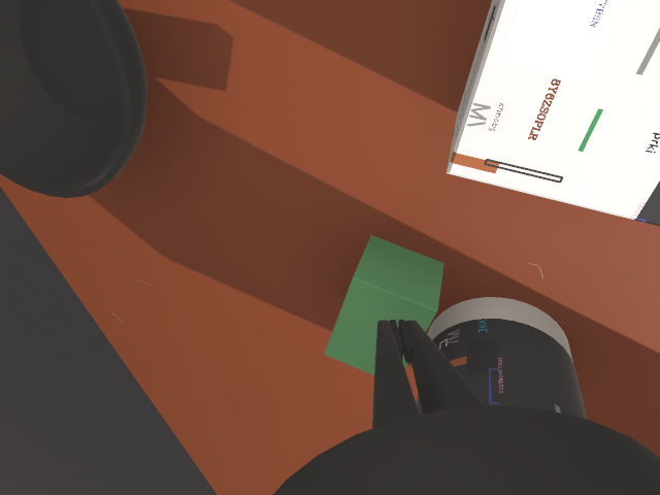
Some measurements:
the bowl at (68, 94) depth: 197 millimetres
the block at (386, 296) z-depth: 165 millimetres
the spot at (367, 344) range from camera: 180 millimetres
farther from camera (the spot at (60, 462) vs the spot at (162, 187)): The spot at (60, 462)
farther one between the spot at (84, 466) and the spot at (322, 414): The spot at (84, 466)
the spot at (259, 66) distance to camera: 169 millimetres
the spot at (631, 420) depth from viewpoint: 203 millimetres
